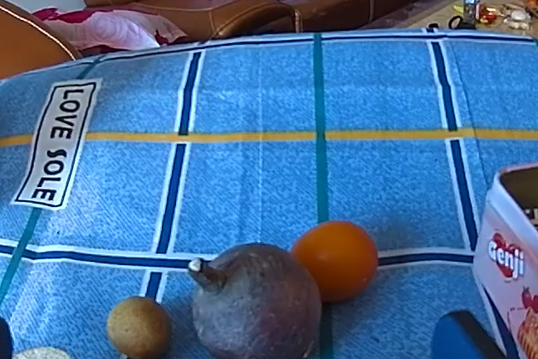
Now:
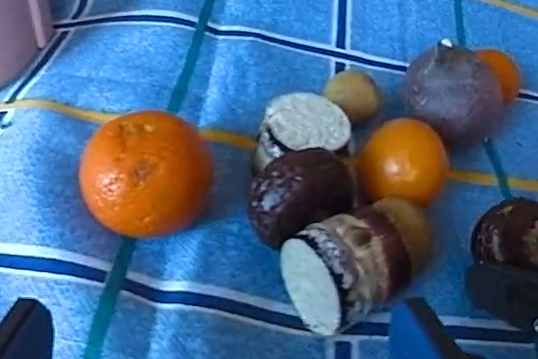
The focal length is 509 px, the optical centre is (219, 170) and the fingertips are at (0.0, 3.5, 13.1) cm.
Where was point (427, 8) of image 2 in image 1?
[280, 173]
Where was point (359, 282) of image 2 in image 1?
out of view
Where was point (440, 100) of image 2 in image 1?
[214, 330]
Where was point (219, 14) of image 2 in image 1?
[41, 233]
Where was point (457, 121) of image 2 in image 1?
[241, 352]
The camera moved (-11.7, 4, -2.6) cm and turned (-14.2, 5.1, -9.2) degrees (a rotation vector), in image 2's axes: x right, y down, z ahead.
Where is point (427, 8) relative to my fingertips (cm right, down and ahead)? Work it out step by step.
In image 1: (280, 173)
Lens distortion: too large to triangulate
Estimated depth ≈ 28.7 cm
Right of the camera ≈ 13.0 cm
Down from the camera ≈ -10.1 cm
From the fingertips = (right, down, depth) − fingertips = (13.0, -10.1, 28.7) − (0.0, 3.5, 13.1) = (13.0, -13.6, 15.6) cm
Between the fingers? no
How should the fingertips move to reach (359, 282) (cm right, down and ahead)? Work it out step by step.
In image 1: out of view, so can't triangulate
Estimated depth ≈ 13.8 cm
Right of the camera ≈ 4.0 cm
Down from the camera ≈ 3.2 cm
From the fingertips = (right, down, depth) − fingertips = (4.0, 3.2, 13.8) − (0.0, 3.5, 13.1) = (4.0, -0.3, 0.7) cm
Between the fingers? maybe
